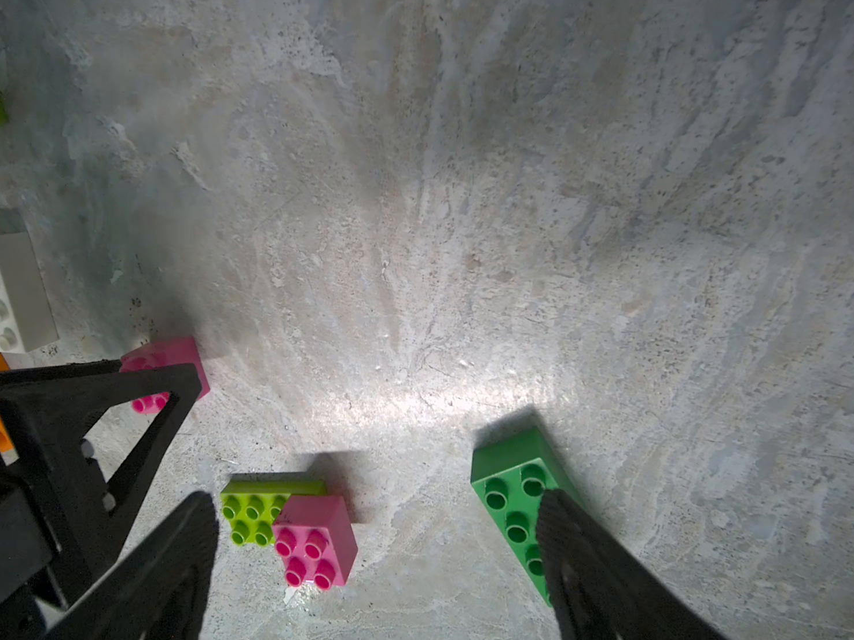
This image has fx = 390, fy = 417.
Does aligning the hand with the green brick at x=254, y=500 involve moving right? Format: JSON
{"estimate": false}
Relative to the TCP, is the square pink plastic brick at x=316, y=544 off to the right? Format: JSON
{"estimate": false}
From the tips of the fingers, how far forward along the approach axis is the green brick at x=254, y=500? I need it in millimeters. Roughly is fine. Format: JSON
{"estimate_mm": 80}
